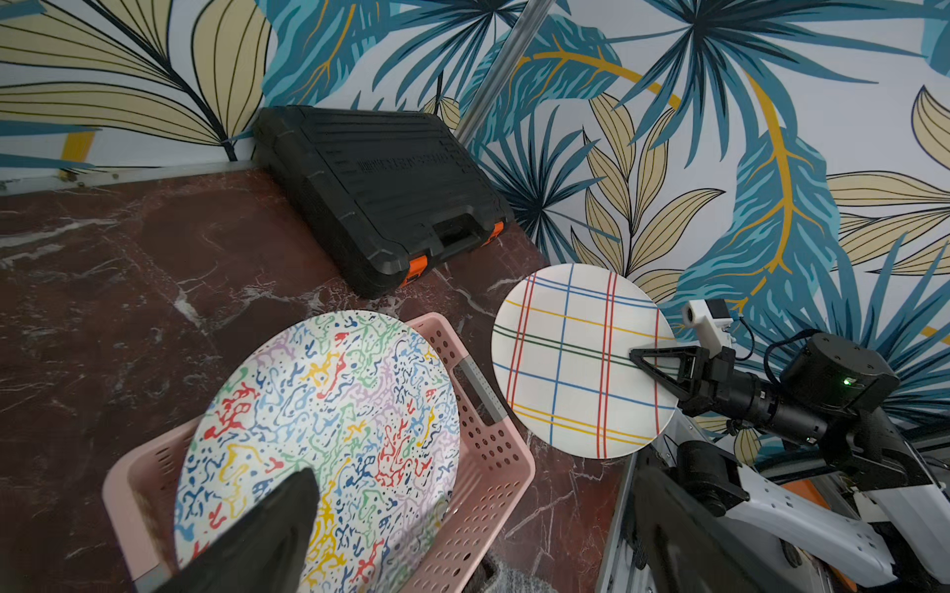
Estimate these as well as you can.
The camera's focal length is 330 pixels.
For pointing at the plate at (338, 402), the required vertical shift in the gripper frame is down.
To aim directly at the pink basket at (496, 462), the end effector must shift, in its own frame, down.
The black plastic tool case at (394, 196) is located 44.8 cm from the end effector's fingertips.
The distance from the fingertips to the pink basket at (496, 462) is 33.8 cm.
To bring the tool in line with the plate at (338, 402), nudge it left.
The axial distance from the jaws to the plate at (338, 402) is 17.0 cm.
